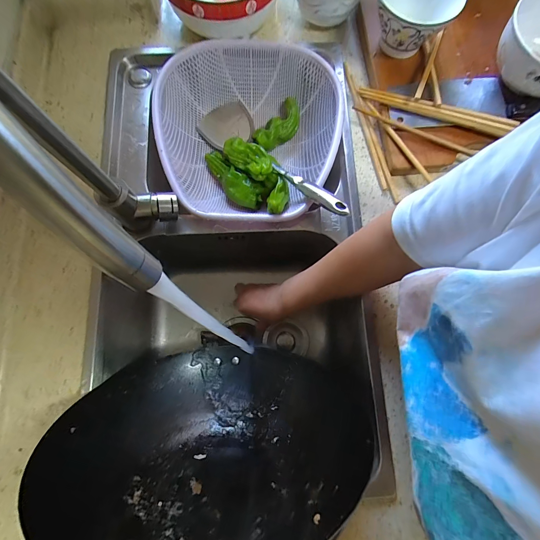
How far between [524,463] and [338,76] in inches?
21.41

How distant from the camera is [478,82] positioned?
0.472 metres

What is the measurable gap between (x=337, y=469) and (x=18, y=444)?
398 mm

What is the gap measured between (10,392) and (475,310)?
1.723ft

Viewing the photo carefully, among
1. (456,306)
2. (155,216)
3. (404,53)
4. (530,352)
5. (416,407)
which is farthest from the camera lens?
(404,53)

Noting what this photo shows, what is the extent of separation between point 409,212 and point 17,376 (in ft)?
1.703

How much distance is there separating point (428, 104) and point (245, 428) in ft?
1.848

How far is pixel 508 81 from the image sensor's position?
1.547 ft

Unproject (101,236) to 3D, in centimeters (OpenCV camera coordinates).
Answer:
(-8.1, -1.6, 14.2)

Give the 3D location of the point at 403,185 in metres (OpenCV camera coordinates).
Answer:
(0.207, -0.131, 0.463)

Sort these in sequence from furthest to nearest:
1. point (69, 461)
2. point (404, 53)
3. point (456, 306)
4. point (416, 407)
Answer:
1. point (404, 53)
2. point (69, 461)
3. point (416, 407)
4. point (456, 306)

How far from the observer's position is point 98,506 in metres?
0.318

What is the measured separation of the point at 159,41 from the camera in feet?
1.685

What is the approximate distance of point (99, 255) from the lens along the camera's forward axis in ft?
0.472

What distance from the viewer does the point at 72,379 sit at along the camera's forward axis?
15.67 inches

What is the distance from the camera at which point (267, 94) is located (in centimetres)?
55.2

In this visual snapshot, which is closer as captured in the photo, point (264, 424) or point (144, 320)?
point (264, 424)

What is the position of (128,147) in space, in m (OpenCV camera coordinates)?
(-0.225, -0.195, 0.473)

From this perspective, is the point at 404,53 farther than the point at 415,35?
Yes

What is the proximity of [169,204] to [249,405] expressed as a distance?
32.8cm

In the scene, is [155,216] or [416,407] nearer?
[416,407]

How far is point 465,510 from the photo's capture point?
19.7 cm

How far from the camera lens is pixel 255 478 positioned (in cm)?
37.6
